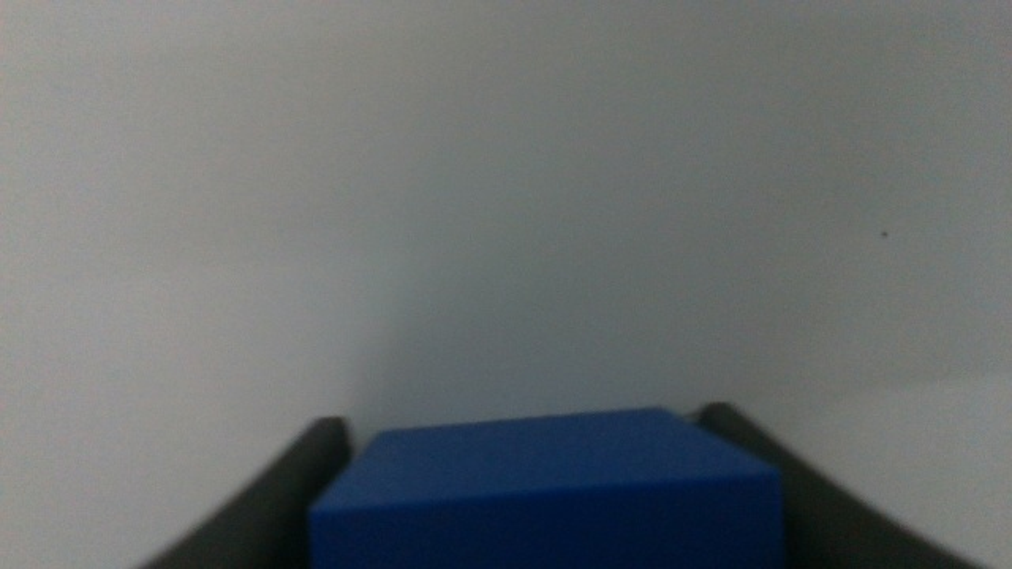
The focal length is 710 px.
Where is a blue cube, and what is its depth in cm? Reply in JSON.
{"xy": [612, 489], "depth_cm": 9.0}
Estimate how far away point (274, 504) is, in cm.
8.8
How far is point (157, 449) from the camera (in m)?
0.134
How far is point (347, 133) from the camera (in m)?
0.139
